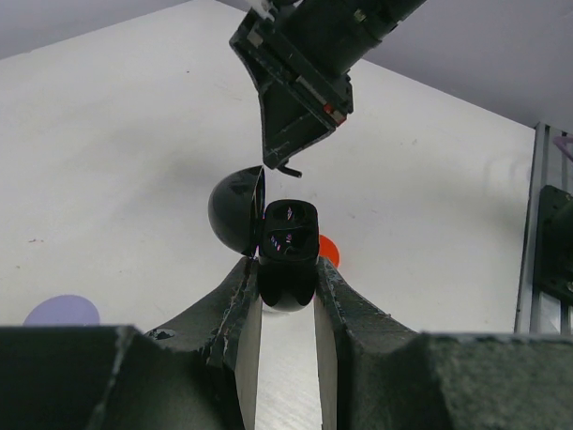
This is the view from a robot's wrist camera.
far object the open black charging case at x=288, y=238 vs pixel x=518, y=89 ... Pixel x=518, y=89
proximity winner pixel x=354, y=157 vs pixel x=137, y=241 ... Pixel x=137, y=241
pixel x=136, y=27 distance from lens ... 63 cm
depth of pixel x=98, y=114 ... 45 cm
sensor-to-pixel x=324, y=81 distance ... 26 cm
